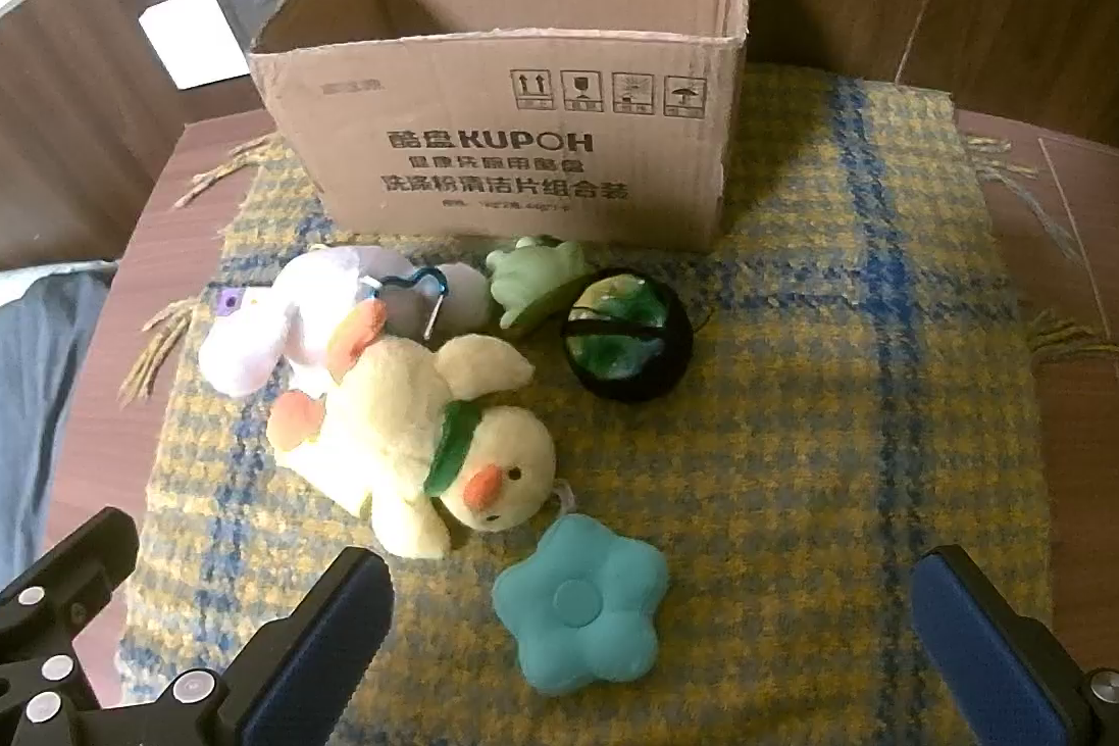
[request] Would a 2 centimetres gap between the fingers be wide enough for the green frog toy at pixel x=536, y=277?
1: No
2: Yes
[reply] 1: No
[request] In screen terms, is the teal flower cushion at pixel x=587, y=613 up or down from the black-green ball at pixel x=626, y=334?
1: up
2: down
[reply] 2: down
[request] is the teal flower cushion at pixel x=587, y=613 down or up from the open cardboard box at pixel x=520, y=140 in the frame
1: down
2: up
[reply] 1: down
